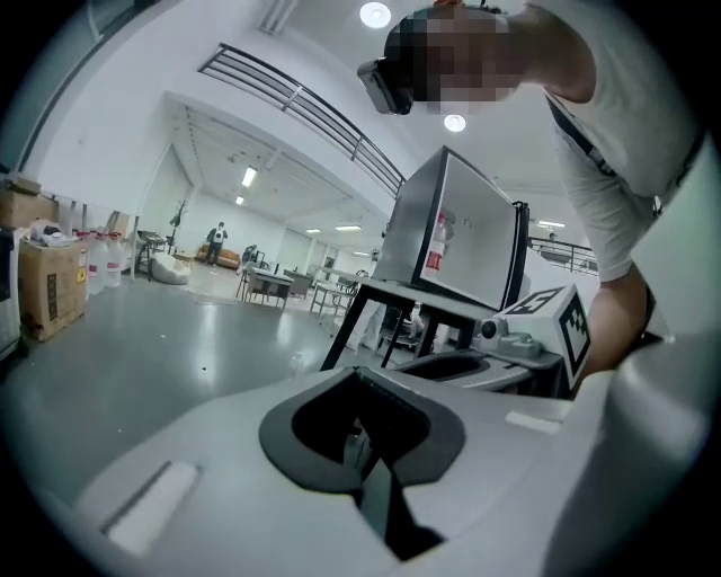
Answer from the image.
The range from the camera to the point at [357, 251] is 23.1 feet.
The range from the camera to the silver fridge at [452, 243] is 2.2 feet.
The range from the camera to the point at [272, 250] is 21.8 feet.
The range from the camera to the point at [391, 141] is 12.0 feet.
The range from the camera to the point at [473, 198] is 1.9 feet.
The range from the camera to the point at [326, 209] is 15.5 feet.
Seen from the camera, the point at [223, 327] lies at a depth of 4.3 feet.
